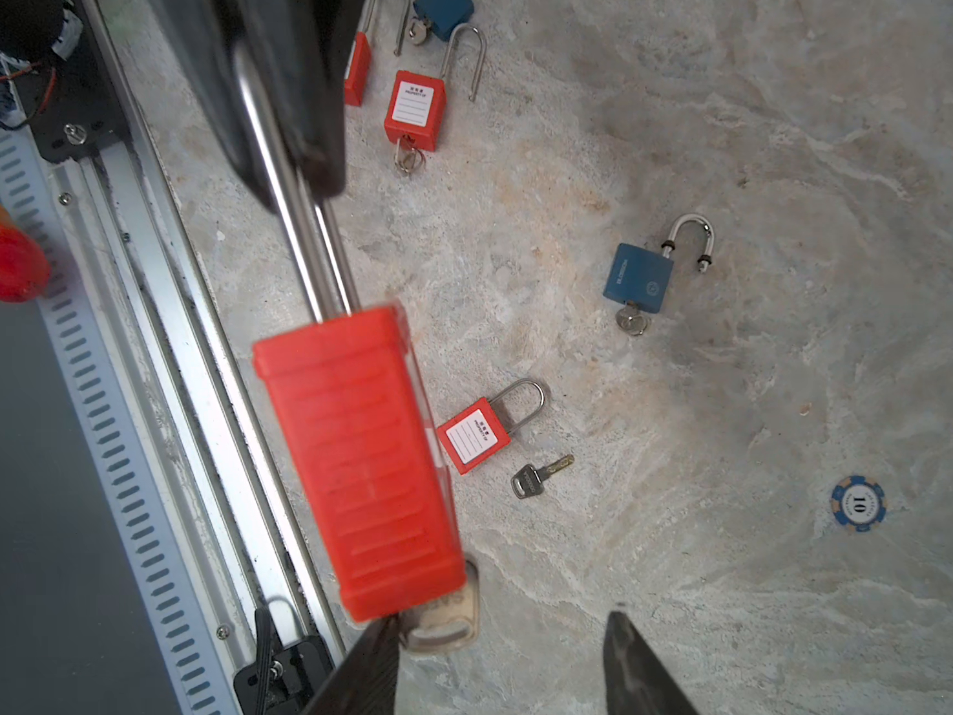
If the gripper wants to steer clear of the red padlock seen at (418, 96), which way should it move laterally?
right
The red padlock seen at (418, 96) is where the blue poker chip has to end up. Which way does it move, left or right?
left
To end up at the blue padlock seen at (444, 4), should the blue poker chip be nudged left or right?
left
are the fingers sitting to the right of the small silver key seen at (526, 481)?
no
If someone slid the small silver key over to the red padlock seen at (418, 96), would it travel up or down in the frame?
up
